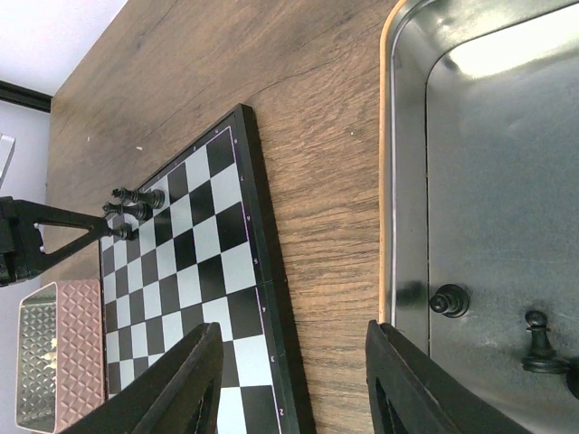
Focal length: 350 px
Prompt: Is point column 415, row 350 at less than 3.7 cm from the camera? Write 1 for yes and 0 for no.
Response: 0

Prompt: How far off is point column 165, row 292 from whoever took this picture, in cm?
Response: ~32.1 cm

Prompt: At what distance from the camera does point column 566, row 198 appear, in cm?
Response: ~14.5 cm

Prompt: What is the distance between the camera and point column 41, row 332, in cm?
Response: ~52.8 cm

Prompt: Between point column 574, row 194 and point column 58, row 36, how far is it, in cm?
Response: ~73.8 cm

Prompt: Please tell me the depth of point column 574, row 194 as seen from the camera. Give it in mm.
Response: ~143 mm

